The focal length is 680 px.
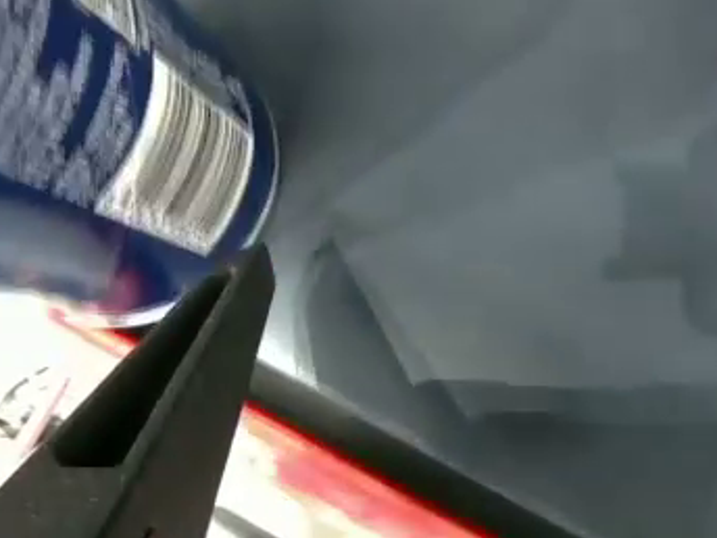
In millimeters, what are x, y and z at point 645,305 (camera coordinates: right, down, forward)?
(61, 8, 139)

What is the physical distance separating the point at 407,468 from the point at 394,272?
0.138 ft

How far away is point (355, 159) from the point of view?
0.528 feet

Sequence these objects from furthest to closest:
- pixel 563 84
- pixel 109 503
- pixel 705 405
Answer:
pixel 563 84 > pixel 705 405 > pixel 109 503

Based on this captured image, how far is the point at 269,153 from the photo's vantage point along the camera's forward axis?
162 millimetres

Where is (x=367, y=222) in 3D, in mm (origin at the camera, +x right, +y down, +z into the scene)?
(3, -10, 157)

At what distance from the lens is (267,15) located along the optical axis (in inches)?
6.85

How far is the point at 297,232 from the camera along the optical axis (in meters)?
0.160

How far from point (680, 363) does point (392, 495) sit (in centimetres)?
6.6

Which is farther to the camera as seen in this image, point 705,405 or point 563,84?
point 563,84

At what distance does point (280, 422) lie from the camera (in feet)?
0.502

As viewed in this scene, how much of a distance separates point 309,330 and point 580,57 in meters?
0.088

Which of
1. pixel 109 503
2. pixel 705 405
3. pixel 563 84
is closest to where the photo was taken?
pixel 109 503

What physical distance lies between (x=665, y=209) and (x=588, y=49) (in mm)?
42

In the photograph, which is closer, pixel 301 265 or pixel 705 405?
pixel 705 405

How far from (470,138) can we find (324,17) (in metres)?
0.047

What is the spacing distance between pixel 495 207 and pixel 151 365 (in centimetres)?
8.1

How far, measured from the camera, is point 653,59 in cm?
15.1

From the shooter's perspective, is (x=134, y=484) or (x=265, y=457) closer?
(x=134, y=484)

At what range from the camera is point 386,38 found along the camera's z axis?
166mm

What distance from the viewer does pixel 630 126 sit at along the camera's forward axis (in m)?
0.148

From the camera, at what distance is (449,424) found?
0.143m

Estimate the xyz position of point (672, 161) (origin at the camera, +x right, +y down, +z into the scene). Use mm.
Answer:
(70, -24, 145)
